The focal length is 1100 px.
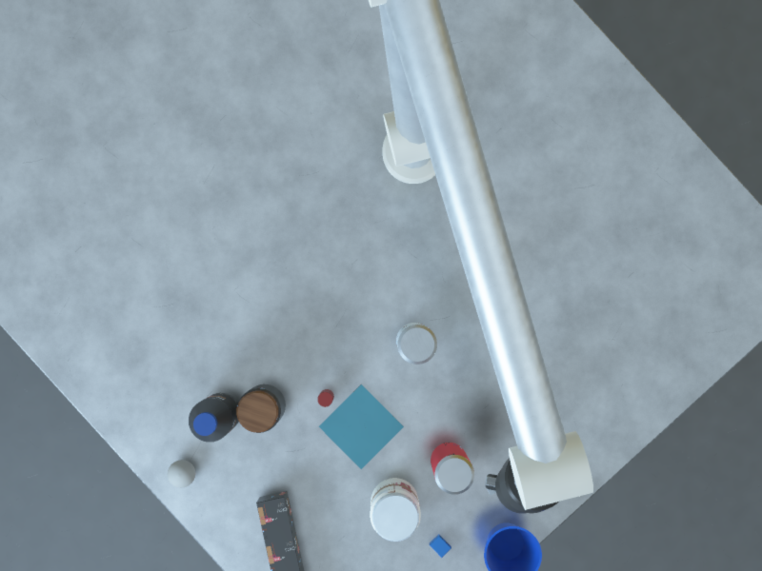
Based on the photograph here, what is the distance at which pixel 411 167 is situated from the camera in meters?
1.567

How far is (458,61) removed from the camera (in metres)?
1.607

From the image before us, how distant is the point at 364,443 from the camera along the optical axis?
1.599 m

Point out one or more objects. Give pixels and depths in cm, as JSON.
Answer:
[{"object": "tile", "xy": [361, 426], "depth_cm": 159.9}, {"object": "ball", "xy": [181, 473], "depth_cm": 156.2}]

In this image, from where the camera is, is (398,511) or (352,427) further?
(352,427)

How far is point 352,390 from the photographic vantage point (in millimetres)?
1603

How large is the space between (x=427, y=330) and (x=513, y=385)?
1.083ft

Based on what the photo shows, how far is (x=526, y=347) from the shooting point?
114.1 cm

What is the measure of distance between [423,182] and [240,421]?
43.0 cm

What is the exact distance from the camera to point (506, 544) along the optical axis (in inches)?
62.84

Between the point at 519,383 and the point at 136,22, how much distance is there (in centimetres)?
83.4

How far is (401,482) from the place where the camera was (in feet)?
5.114

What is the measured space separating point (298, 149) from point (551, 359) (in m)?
0.478

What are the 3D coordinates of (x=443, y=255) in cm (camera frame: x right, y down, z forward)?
(9.1, -4.4, 160.5)

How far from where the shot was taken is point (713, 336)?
63.13 inches

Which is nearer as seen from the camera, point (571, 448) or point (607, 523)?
point (571, 448)

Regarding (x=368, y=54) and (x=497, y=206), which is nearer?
(x=497, y=206)

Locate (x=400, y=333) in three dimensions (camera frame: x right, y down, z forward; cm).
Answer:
(2.6, 6.5, 148.6)
